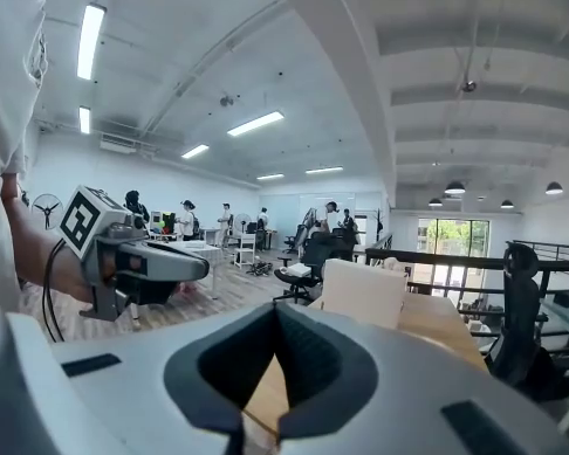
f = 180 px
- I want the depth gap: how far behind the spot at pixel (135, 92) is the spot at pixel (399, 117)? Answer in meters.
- 1.1 m
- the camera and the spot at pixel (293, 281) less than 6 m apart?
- yes
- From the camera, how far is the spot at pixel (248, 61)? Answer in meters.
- 2.1 m
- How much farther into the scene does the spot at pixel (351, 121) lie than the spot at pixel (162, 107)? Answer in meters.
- 1.1 m
